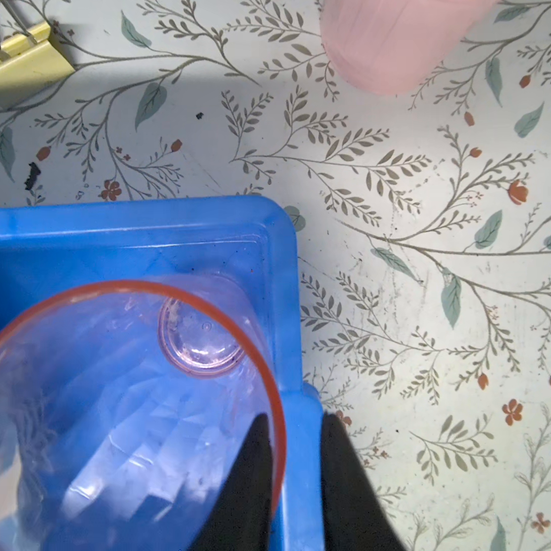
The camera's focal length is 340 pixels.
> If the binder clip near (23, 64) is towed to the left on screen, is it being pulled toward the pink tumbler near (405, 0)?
No.
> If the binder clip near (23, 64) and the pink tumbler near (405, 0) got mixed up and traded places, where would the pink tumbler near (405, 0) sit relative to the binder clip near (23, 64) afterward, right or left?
Left.
